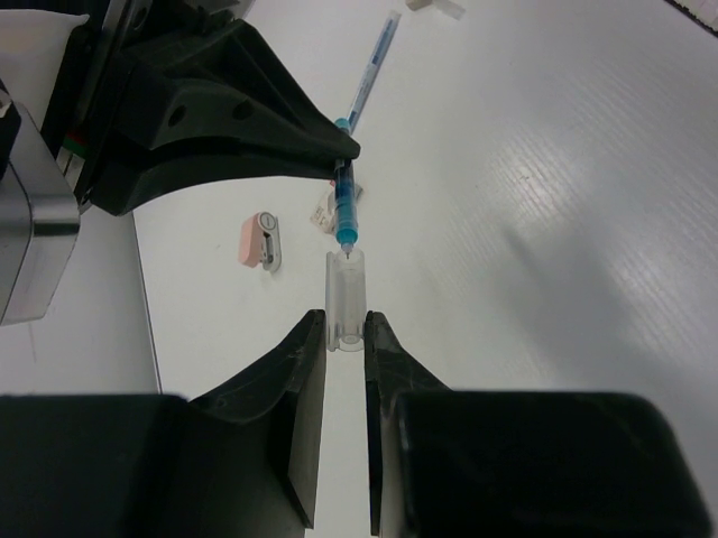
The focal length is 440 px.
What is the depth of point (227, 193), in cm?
58.6
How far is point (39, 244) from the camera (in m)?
0.087
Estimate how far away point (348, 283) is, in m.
0.157
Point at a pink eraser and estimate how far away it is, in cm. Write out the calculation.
Location: (250, 241)
Edge pixels: (249, 266), (252, 216)
Span in the image = sqrt((252 - 249)^2 + (266 - 216)^2) = 50 px
True span ≈ 5.7 cm
Distance = focal length * true span / span in the image = 440 * 5.7 / 50 = 50.2 cm
